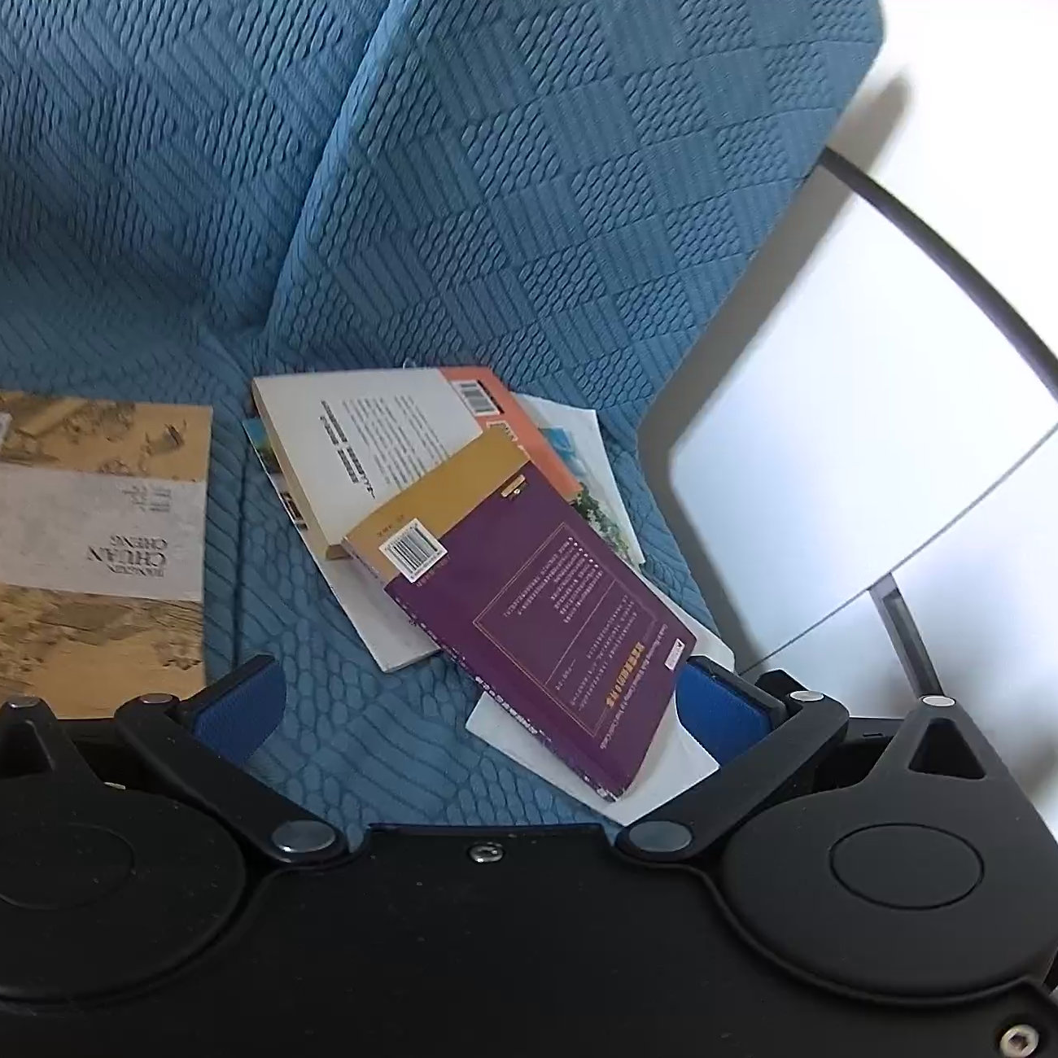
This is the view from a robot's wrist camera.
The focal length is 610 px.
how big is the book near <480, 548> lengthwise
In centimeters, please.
Best guess, 21.6 cm.

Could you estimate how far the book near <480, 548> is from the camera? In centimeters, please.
The depth is 36.9 cm.

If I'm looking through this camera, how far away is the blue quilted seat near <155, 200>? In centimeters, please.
Depth: 34.9 cm.

